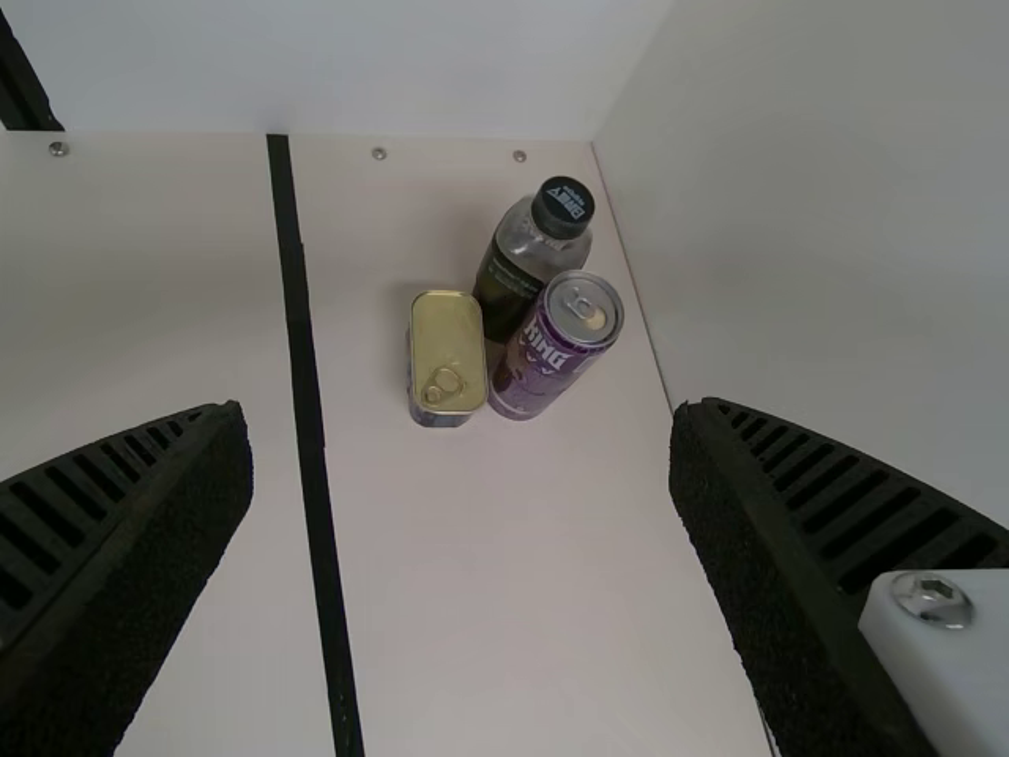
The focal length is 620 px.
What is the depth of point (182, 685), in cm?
38.7
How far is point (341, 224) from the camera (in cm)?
53.9
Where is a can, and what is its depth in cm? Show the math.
Location: (521, 385)
Edges: (525, 320), (580, 374)
Size in the image = √((580 - 525)² + (374 - 320)²) = 77 px
Actual size ≈ 5.2 cm
Distance = focal length × actual size / size in the image = 620 × 5.2 / 77 = 41.9 cm
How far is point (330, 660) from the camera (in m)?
0.415
